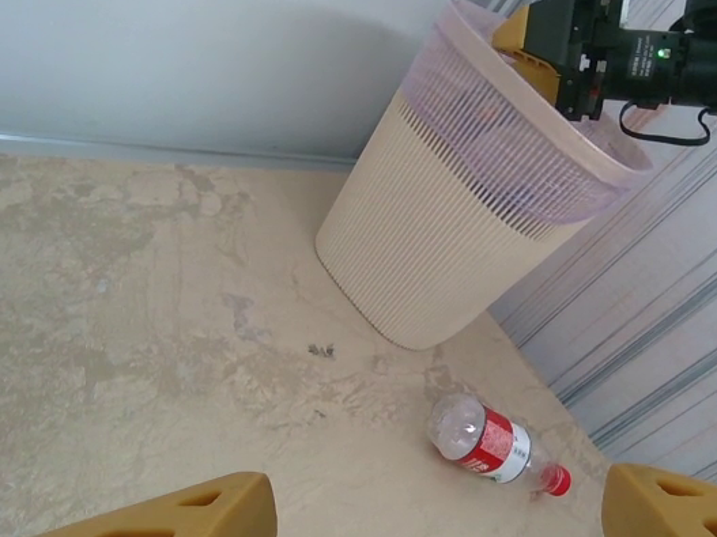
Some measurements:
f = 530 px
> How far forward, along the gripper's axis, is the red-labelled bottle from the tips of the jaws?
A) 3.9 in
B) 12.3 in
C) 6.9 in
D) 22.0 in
B) 12.3 in
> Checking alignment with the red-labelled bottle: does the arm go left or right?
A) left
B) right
B) right
